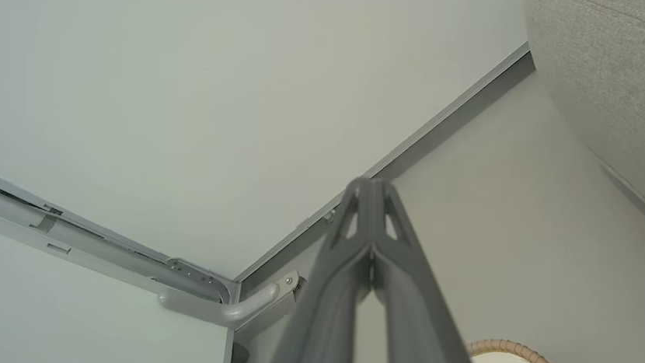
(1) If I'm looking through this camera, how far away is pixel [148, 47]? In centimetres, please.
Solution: 61.5
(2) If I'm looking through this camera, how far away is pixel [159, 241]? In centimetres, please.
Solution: 88.9
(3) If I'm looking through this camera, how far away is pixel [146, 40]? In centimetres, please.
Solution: 60.8
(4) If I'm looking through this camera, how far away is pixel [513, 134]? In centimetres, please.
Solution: 66.1
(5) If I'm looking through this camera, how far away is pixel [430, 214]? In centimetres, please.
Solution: 71.9
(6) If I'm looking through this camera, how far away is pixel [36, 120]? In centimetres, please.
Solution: 67.8
